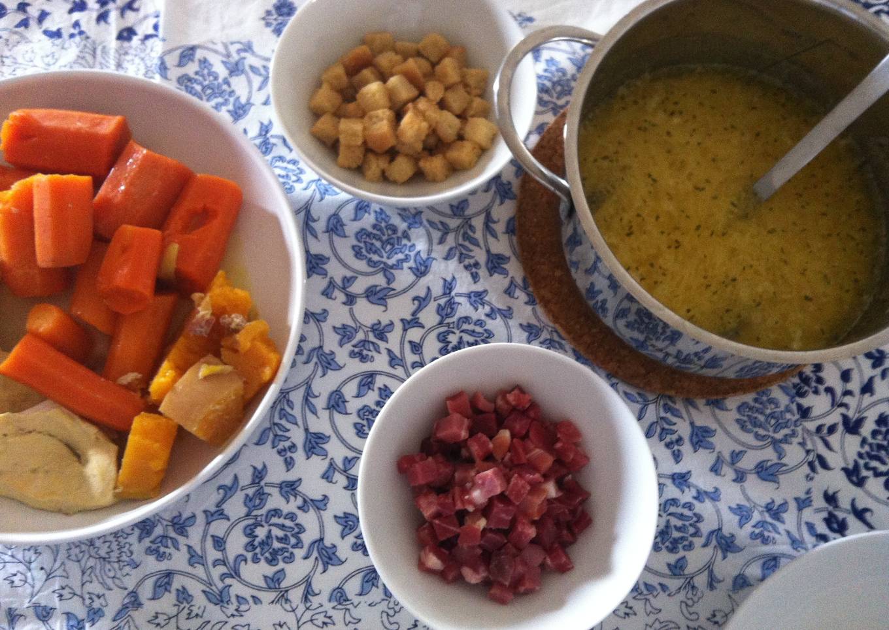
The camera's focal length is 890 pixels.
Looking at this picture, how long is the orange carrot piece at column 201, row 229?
5.6 centimeters.
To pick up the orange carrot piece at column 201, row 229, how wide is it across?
2.9 centimeters.
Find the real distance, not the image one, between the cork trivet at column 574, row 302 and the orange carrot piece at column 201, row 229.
17.7 centimeters.
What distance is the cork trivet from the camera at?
42.4 centimeters.
